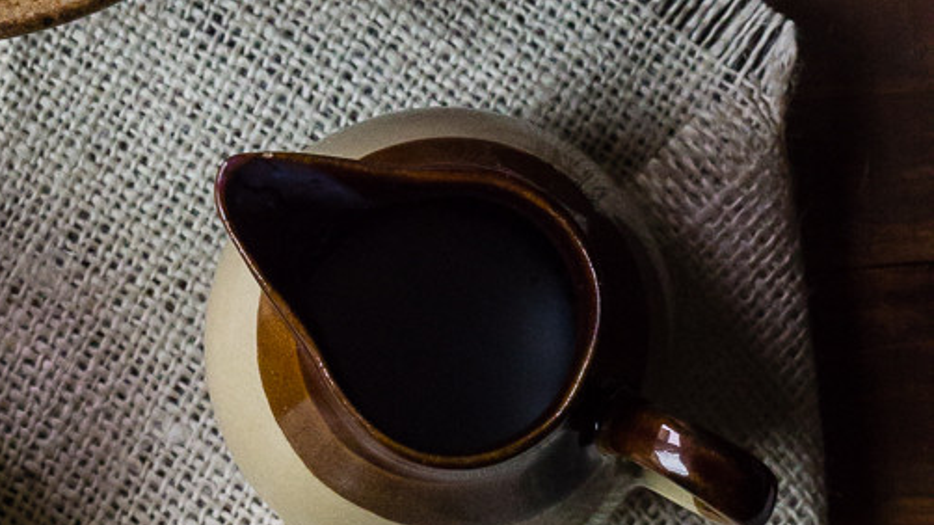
* **nearer item, the brown glazed pitcher rim @ (449,183) vs point (213,86):** the brown glazed pitcher rim @ (449,183)
* **the ceramic creamer pitcher distance from viewpoint:** 0.459 m
* **measured depth of point (856,334):** 0.518 m
* **lens-to-point (296,244) distance:** 0.449 m
* **distance camera to point (765,328):** 0.506 m
* **distance the ceramic creamer pitcher @ (451,349) to the brown glazed pitcher rim @ (449,183):** 0.033 m
* **line length point (765,328) to point (213,86):** 0.114 m
